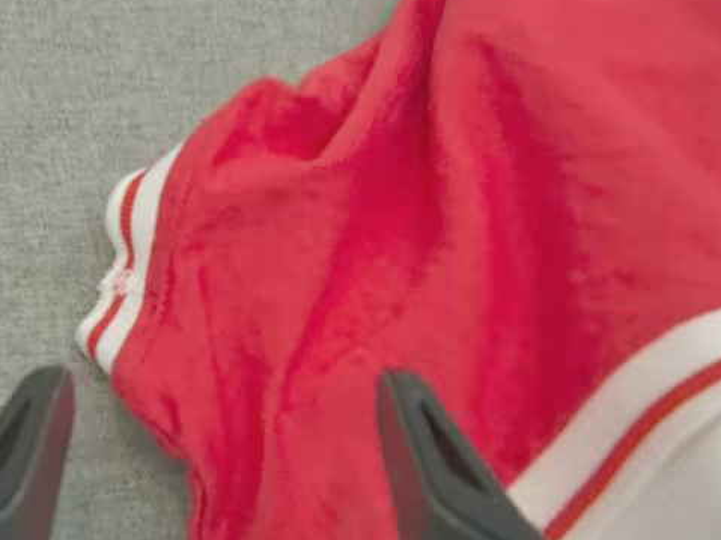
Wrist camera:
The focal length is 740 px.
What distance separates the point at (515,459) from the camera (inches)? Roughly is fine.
6 in.

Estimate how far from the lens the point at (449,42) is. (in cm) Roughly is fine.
19 cm.

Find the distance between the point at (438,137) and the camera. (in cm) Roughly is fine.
17 cm.

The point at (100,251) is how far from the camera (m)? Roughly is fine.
0.15 m.

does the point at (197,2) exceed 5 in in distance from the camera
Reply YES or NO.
YES.

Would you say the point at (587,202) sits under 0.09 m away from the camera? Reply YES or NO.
NO.

